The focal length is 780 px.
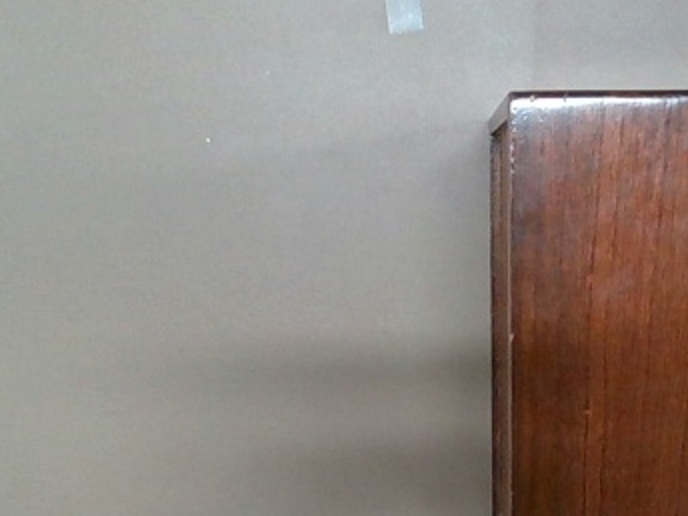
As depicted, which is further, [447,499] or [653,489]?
[447,499]

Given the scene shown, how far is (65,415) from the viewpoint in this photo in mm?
619

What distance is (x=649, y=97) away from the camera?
1.111 ft

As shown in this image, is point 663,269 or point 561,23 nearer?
point 663,269

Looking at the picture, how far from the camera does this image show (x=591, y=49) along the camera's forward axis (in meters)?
0.538

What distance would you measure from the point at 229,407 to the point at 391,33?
0.300 metres

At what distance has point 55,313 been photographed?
61.0 cm

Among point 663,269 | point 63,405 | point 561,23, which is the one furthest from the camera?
point 63,405

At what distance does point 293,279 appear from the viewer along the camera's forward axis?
1.915 ft

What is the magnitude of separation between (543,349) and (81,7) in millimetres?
415

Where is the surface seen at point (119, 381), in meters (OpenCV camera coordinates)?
(-0.168, 0.094, 0.610)

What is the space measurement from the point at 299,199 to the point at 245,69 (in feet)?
0.319

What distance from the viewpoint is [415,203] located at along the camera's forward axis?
56.6 cm

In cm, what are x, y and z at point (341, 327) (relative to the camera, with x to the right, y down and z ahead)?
(-0.1, 5.2, 58.3)

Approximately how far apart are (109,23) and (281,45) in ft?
0.395

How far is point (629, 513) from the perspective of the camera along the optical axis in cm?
35.8

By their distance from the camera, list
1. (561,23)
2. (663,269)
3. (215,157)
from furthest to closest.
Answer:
(215,157), (561,23), (663,269)

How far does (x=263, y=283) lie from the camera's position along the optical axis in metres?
0.587

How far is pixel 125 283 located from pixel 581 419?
0.371m

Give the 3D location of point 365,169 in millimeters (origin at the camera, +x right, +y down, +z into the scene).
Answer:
(17, -63, 568)

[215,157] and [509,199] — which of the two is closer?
[509,199]

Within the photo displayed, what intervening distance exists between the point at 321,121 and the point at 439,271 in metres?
0.136

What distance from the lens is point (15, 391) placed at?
2.041 feet
